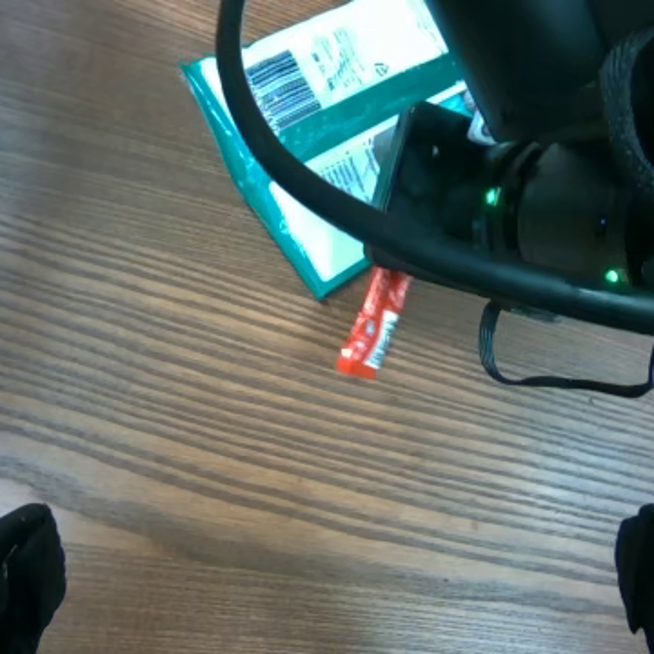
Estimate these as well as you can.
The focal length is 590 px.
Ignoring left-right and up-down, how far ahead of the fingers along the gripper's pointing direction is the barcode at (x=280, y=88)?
10 inches

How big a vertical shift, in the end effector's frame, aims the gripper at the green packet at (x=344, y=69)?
2 inches up

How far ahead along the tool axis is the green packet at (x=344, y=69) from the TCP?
11 inches

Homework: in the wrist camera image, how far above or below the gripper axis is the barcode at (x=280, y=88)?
2 inches up

